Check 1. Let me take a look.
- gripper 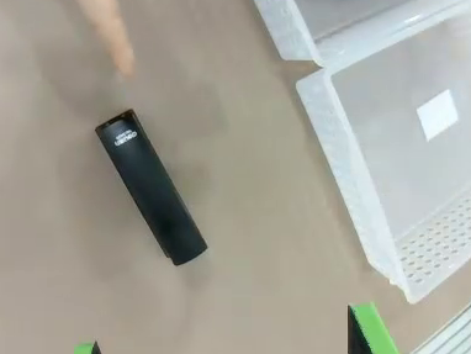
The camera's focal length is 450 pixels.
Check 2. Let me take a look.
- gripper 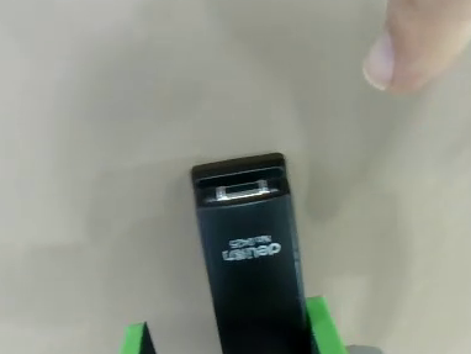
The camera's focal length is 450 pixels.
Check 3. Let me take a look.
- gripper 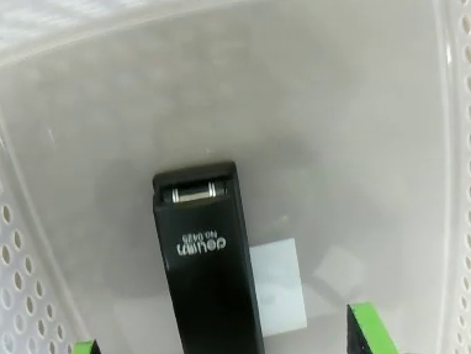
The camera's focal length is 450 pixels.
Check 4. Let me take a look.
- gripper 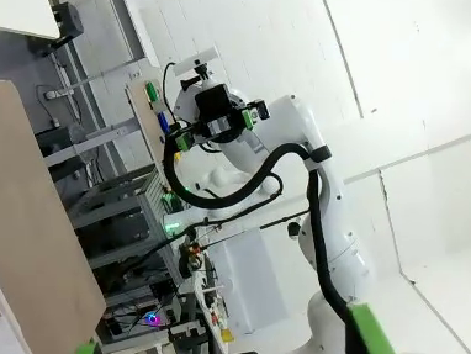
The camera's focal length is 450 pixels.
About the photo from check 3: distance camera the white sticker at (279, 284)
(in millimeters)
199 mm
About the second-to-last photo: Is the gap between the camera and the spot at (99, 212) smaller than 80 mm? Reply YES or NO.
NO
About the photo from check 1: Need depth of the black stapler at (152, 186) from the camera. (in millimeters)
299 mm
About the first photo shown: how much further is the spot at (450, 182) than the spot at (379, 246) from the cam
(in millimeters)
119 mm
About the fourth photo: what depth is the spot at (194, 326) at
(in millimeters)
2250 mm
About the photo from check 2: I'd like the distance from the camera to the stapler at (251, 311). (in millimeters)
135 mm
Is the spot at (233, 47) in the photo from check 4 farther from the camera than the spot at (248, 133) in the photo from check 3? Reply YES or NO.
YES
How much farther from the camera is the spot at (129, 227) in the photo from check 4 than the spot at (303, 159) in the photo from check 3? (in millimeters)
2166 mm
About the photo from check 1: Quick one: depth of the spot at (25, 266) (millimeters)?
300 mm
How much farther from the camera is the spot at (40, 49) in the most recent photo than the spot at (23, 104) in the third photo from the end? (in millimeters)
3121 mm
